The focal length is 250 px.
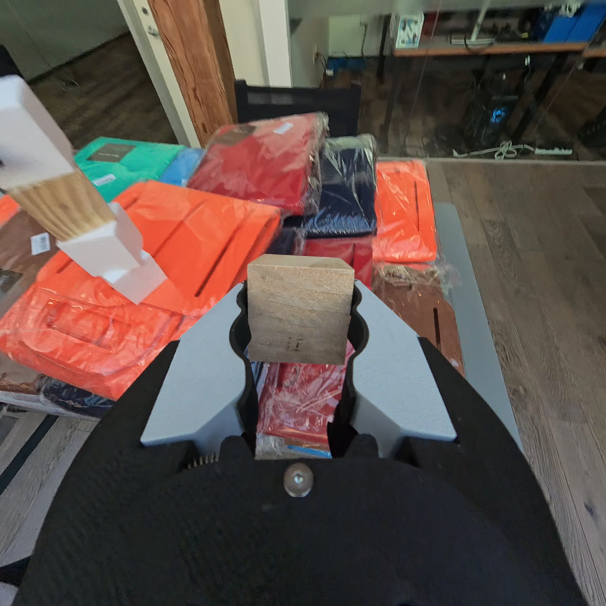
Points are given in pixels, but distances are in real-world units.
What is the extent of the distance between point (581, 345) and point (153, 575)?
1930 millimetres

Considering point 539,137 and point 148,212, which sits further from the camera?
point 539,137

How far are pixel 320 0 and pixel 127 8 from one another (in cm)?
134.7

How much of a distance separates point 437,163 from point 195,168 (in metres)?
2.446

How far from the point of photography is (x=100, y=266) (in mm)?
262

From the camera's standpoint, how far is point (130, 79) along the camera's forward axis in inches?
156.71

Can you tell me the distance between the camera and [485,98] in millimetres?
2055

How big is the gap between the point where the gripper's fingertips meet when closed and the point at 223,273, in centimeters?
21.5

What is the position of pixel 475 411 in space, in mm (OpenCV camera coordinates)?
(45, 29, 67)

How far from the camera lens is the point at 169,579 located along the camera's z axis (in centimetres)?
3.9

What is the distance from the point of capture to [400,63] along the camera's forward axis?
195.8 centimetres

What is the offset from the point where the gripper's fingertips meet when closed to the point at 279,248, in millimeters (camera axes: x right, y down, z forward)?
(-38, -80, 284)

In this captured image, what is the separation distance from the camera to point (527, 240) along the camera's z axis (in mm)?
1717

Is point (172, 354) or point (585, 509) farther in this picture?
point (585, 509)

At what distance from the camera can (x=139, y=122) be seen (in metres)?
3.110

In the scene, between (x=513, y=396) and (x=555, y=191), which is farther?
(x=555, y=191)

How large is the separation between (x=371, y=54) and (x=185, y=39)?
434.9cm

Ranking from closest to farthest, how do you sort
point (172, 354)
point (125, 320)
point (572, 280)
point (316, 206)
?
point (172, 354) < point (125, 320) < point (316, 206) < point (572, 280)

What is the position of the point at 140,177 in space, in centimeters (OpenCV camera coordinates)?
(-41.5, -32.1, 65.1)

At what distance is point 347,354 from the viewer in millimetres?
353

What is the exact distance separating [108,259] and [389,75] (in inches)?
180.26

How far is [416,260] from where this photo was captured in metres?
0.521

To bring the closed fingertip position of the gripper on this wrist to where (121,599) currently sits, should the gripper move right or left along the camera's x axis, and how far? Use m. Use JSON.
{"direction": "left", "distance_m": 0.025}

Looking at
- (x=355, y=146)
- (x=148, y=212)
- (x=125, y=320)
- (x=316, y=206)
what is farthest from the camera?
(x=355, y=146)

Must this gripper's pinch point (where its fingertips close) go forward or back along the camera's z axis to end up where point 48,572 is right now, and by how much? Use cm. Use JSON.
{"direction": "back", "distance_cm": 11.1}

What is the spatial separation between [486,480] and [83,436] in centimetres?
169.1

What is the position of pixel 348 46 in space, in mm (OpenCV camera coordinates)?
(687, -3859, 3831)
